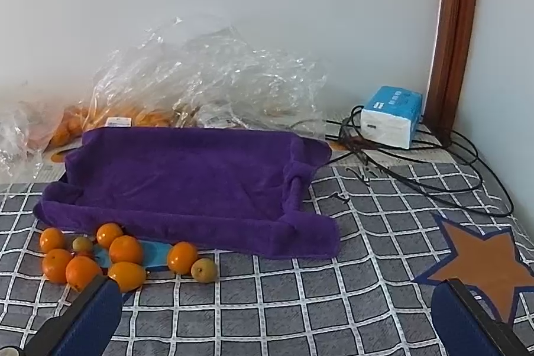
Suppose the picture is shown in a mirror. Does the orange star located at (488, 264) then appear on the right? no
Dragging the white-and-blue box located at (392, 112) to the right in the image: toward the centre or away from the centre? away from the centre
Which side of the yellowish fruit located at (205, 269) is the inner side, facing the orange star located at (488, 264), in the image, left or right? right
